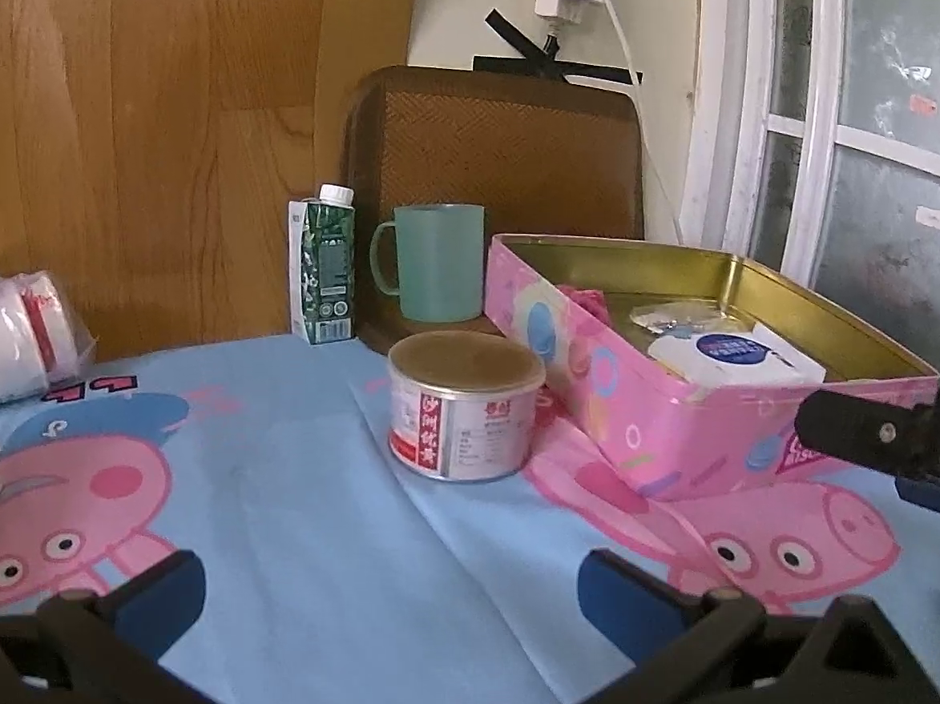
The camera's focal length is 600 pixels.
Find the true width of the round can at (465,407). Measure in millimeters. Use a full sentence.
A grasp on the round can at (465,407) requires a jaw opening of about 77 millimeters.
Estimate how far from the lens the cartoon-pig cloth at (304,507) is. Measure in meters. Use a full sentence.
Measured from the camera, the cartoon-pig cloth at (304,507) is 0.291 meters away.
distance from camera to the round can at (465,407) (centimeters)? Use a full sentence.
The round can at (465,407) is at a depth of 29.2 centimeters.
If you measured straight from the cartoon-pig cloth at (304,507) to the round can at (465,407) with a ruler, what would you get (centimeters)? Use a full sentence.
A string stretched from the cartoon-pig cloth at (304,507) to the round can at (465,407) would measure 9.4 centimeters.
